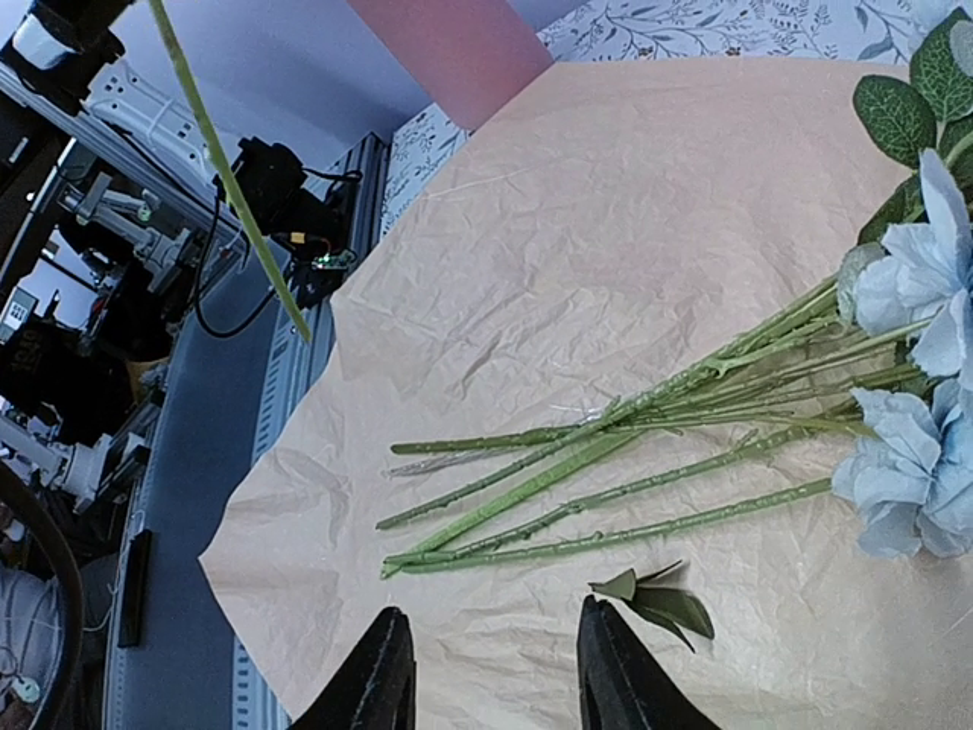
Is the wrapping paper at (640,209) closer to the image's left edge than to its right edge?
=> no
In image coordinates where x increases rightward, what sign, negative or positive, does the horizontal displacement from the blue bloom at (906,478) to the dark green leaf at (619,586) have?
=> negative
Which direction should the dark green leaf at (619,586) be pushed, toward the camera or away from the camera, so it ends up the same distance from the lens as the blue bloom at (906,478)?
=> toward the camera
